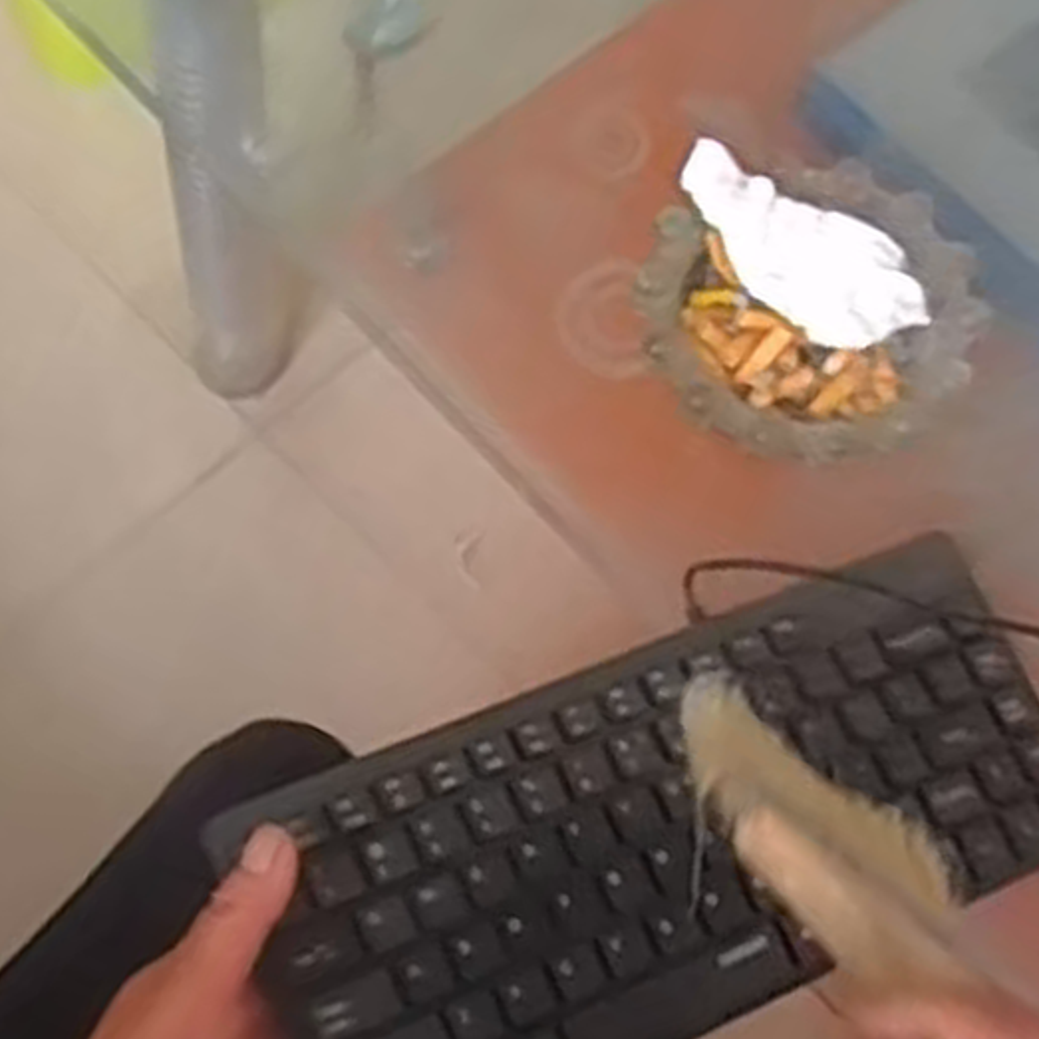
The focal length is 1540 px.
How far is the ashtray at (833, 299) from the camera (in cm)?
59.7
